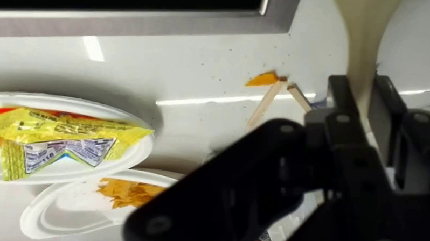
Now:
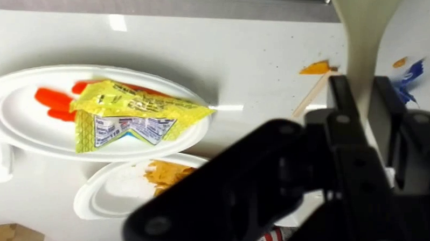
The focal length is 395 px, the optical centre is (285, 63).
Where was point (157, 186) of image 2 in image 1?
[114, 200]
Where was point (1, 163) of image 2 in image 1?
out of view
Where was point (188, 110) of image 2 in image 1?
[123, 131]
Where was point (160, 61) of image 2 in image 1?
[85, 81]
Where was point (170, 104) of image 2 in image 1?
[100, 127]
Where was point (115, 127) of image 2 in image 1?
[47, 151]
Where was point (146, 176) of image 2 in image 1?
[100, 191]
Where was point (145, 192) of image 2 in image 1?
[103, 206]
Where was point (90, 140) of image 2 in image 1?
[19, 167]
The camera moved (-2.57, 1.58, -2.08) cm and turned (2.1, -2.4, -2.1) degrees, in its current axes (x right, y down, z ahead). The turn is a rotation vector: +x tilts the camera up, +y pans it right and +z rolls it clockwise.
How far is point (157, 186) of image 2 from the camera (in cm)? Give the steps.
Same point in image 1: (114, 200)
Lens distortion: small
With the camera's turn undone = (114, 200) rotated by (-2.1, 2.4, 2.1) degrees = (126, 208)
Disparity in x = 126 - 157 = -31 px
Pixels from centre = 126 - 285 = -159 px
Depth = (focal length * move right - pixels from centre * move ahead) / disparity = (395 * (-2.57) - (-159) * (-2.08)) / (-31) = (-1015.15 - 330.72) / (-31) = -1345.87 / (-31) = 43.4 cm
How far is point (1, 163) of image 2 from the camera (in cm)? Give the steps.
Same point in image 1: out of view, so can't triangulate
Depth ~ 31.7 cm
